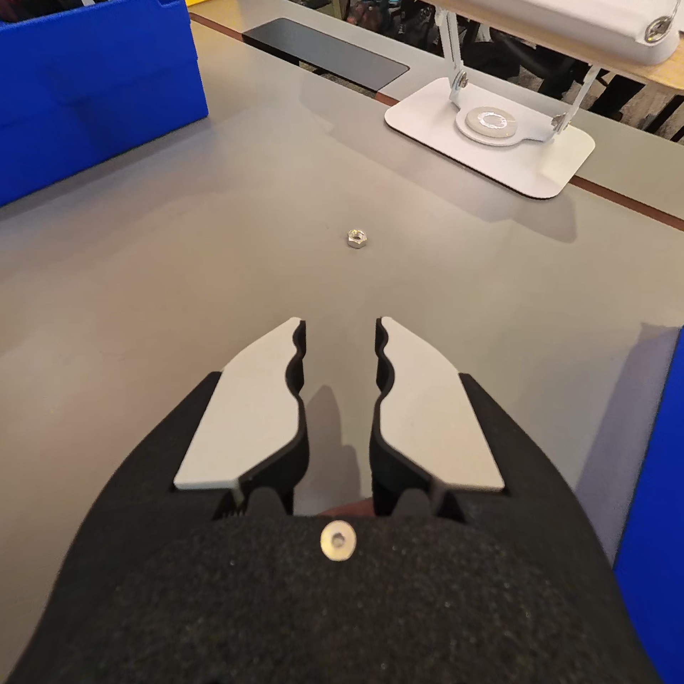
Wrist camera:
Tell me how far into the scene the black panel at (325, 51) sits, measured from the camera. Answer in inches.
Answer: I'd say 17.1 inches.
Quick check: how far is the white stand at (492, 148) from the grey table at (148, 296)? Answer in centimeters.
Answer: 39.6 centimeters
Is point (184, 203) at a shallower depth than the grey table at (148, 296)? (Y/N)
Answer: N
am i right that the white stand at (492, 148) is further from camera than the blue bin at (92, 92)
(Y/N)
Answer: Y
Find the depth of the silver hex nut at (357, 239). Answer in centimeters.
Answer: 25.8 centimeters.
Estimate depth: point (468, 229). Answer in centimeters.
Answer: 28.0 centimeters.
